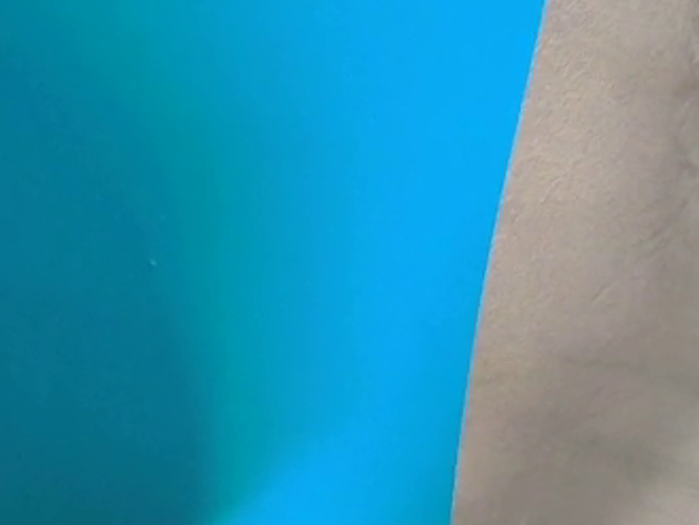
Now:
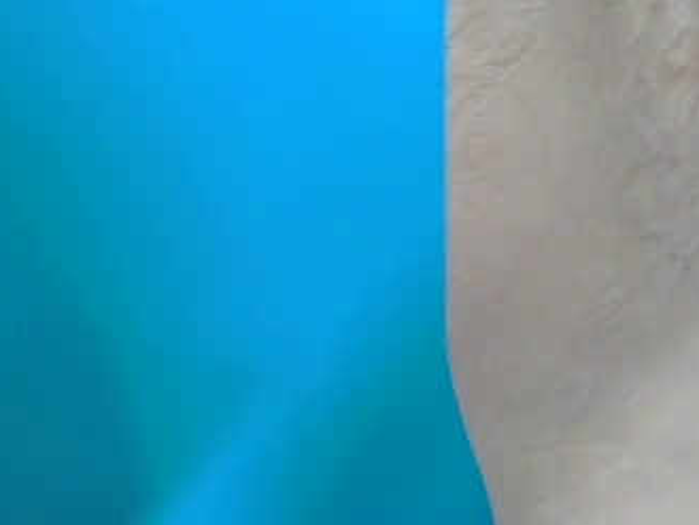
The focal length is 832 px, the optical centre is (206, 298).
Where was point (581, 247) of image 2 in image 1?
[634, 156]
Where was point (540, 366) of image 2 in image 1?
[590, 274]
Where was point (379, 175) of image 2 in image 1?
[489, 3]
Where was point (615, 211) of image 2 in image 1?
[664, 127]
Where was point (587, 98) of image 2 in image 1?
out of view
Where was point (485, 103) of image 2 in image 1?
out of view
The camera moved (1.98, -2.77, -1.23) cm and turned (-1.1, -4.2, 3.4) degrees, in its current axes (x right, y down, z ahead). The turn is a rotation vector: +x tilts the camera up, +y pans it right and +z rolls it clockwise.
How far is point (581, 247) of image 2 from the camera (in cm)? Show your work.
Match in image 1: (634, 156)
Lens distortion: small
Without the rotation = (634, 156) rotated by (1.1, 4.2, -3.4) degrees = (706, 105)
Parallax in y = 105 - 247 = -142 px
Pixels from centre = 105 - 298 = -193 px
Depth = (focal length · move down - pixels from centre · move ahead) / parallax = (832 · (-2.77) - (-193) · (-1.23)) / (-142) = (-2304.64 - 237.39) / (-142) = -2542.03 / (-142) = 17.9 cm
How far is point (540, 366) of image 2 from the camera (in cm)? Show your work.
Match in image 1: (590, 274)
Lens distortion: small
Without the rotation = (590, 274) rotated by (1.1, 4.2, -3.4) degrees = (664, 231)
Parallax in y = 231 - 366 = -135 px
Pixels from centre = 231 - 298 = -67 px
Depth = (focal length · move down - pixels from centre · move ahead) / parallax = (832 · (-2.77) - (-67) · (-1.23)) / (-135) = (-2304.64 - 82.41) / (-135) = -2387.05 / (-135) = 17.7 cm
